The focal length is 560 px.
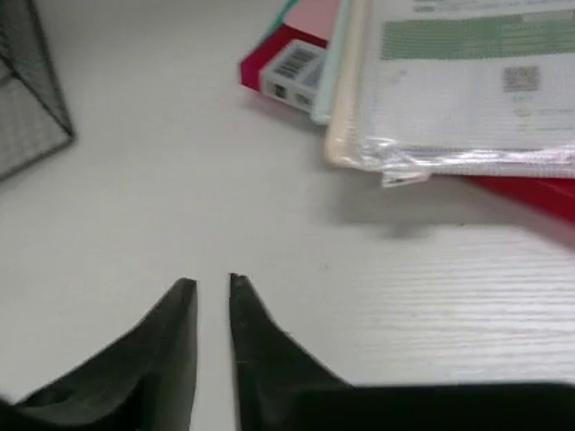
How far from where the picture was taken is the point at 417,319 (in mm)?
343

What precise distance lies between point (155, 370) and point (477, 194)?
0.32 meters

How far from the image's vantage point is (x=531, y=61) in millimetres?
360

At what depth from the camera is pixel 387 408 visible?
0.110ft

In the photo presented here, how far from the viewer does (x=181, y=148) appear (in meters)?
0.45

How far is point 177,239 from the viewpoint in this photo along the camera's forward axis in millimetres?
412

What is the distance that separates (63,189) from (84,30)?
188 mm

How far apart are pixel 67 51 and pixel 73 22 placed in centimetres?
4.2

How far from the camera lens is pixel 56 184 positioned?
1.545 feet

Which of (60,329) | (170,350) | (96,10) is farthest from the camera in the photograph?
(96,10)

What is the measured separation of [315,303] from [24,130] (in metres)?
0.33

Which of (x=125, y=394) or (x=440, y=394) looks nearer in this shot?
(x=440, y=394)

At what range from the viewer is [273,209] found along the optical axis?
0.40 m

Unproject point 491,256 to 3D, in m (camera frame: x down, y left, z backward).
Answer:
(0.025, -0.121, -0.348)

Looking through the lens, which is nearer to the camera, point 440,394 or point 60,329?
point 440,394

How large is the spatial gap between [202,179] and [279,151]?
63 mm

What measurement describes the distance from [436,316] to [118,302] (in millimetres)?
220

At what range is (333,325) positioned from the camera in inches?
13.97

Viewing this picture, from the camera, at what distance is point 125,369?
3.30 inches

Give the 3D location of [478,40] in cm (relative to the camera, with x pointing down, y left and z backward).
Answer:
(-11.4, -12.4, -37.8)

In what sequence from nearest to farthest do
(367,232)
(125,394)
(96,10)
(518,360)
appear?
(125,394) < (518,360) < (367,232) < (96,10)

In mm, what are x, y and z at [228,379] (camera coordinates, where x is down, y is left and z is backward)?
(104, 38, -356)

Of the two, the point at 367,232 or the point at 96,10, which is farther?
the point at 96,10
